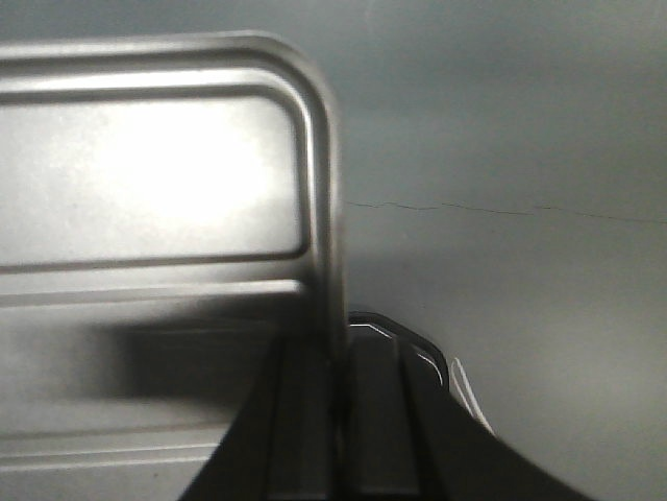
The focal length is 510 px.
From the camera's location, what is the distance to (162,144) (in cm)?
12.1

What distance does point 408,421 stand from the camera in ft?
0.283

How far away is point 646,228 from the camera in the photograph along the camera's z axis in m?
1.001

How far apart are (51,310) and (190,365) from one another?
0.119ft

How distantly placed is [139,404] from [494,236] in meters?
0.888

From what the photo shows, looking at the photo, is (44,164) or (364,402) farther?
(44,164)

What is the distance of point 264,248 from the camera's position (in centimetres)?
12.5

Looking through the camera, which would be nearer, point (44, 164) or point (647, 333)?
point (44, 164)

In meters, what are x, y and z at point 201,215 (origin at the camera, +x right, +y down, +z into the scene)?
(-0.032, -0.004, 0.124)

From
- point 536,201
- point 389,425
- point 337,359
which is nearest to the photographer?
point 389,425

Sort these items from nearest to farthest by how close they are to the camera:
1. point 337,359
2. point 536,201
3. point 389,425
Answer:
point 389,425, point 337,359, point 536,201

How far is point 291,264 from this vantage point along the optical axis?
0.126 meters

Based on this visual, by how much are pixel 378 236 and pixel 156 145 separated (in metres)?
0.819

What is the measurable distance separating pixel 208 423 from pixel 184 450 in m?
0.011

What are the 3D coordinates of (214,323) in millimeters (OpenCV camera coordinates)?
(-29, 22, 127)

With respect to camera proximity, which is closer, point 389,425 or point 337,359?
point 389,425

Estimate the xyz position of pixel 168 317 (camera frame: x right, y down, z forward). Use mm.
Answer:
(-40, 21, 127)

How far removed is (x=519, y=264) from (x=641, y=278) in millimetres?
285

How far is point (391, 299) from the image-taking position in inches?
40.23

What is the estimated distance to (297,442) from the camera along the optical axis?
0.077 meters

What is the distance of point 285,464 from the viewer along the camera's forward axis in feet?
0.239

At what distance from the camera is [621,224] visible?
0.968 m

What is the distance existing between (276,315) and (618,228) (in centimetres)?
99.7
